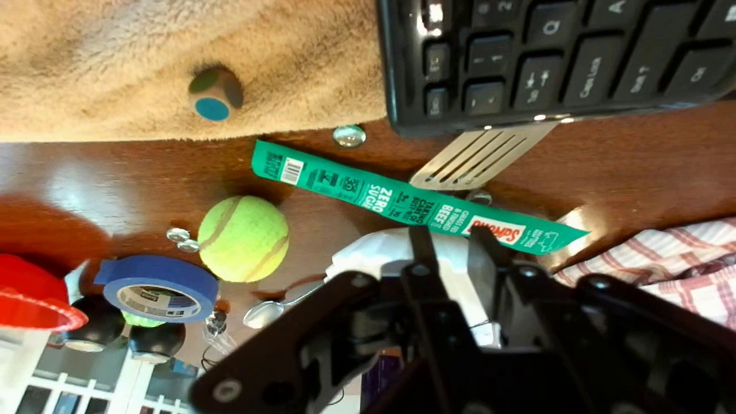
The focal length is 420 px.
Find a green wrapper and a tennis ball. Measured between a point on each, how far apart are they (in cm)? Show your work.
Green wrapper: at (413, 201), depth ≈ 28.8 cm
Tennis ball: at (243, 238), depth ≈ 28.3 cm
Offset in the image plane ≈ 11.7 cm
Depth offset = 28.8 - 28.3 = 0.5 cm
Straight-line distance = sqrt(offset in the image plane^2 + depth offset^2) = sqrt(11.7^2 + 0.5^2) = 11.7 cm
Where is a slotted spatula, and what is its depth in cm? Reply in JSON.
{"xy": [480, 158], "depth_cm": 24.2}
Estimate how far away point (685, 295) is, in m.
0.367
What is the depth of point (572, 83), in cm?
15.7
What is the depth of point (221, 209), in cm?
29.2
